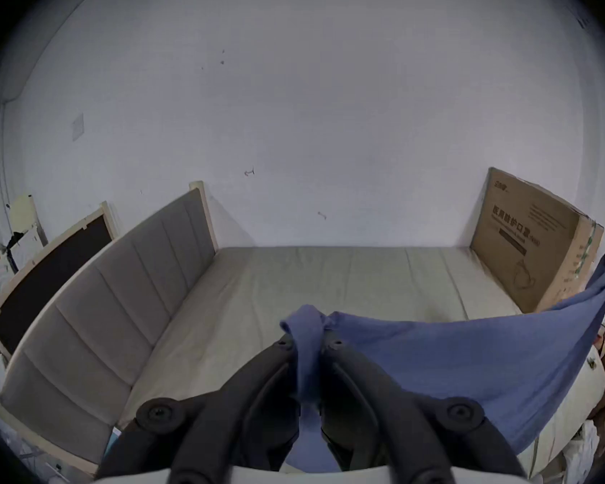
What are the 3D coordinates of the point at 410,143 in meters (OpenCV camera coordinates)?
(0.473, -0.439, 0.761)

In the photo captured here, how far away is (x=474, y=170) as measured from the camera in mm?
762

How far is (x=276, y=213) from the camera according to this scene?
98.2cm

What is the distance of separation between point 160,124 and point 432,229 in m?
1.517

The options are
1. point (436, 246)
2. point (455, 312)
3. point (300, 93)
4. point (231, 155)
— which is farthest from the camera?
point (436, 246)

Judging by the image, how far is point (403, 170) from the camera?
0.827 metres

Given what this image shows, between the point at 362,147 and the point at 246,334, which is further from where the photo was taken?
the point at 362,147

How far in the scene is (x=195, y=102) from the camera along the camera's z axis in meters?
0.723

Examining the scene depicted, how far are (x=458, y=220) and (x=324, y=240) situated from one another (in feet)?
2.495

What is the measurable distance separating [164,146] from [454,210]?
154.1cm

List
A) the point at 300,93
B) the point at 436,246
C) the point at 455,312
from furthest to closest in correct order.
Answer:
the point at 436,246, the point at 300,93, the point at 455,312

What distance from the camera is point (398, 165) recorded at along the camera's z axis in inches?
32.19

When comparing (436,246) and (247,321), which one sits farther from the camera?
(436,246)

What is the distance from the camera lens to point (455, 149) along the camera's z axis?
28.85 inches

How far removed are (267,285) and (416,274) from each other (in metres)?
0.640

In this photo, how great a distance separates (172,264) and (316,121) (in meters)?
0.811

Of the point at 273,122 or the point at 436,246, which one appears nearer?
the point at 273,122

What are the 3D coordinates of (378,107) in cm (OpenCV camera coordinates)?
(31.3, -56.8, 70.1)

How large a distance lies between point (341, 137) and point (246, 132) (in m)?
0.408

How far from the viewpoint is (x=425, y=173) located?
0.817 meters

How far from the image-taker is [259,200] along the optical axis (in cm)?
95.5

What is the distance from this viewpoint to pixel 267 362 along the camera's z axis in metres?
0.078

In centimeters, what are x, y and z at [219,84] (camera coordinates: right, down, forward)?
(-37.0, -69.7, 68.6)
